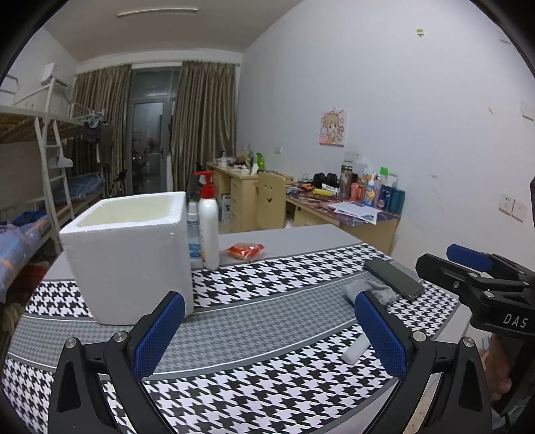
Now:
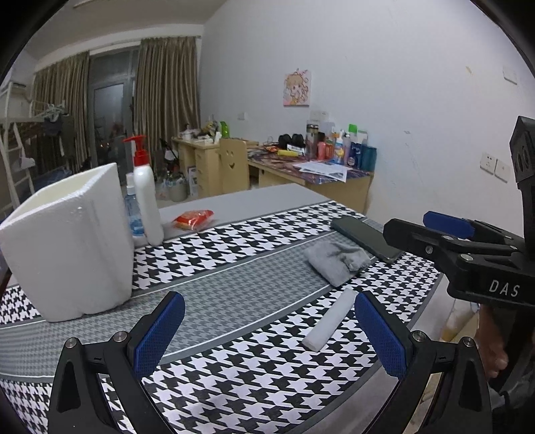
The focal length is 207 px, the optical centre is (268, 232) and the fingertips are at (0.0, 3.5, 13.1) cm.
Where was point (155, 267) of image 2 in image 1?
[214, 289]
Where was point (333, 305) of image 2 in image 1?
[355, 337]
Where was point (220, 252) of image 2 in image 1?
[272, 282]
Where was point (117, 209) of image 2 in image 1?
[184, 233]
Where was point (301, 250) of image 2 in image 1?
[340, 286]
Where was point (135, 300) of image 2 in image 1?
[197, 315]
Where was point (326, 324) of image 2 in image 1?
[348, 352]
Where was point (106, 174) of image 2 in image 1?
[184, 204]
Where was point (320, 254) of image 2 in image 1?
[356, 290]
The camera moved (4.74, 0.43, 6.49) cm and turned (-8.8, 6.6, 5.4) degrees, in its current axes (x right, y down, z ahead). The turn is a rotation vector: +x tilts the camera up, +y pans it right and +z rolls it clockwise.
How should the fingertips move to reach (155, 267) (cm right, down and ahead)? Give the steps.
In image 1: (214, 289)
Lens distortion: too large to triangulate
Estimated depth ≈ 28.8 cm
Right of the camera ≈ -17.8 cm
Down from the camera ≈ 5.6 cm
Offset = (right, down, depth) − fingertips = (-17.8, 5.6, 28.8) − (0.0, 3.5, 13.1) = (-17.8, 2.1, 15.7) cm
Between the fingers? no
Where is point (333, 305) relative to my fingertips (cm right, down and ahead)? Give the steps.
In image 1: (355, 337)
Lens distortion: too large to triangulate
Estimated depth ≈ 23.5 cm
Right of the camera ≈ 8.0 cm
Down from the camera ≈ 9.1 cm
Offset = (right, down, depth) − fingertips = (8.0, 9.1, 23.5) − (0.0, 3.5, 13.1) = (8.0, 5.6, 10.4) cm
Between the fingers? no
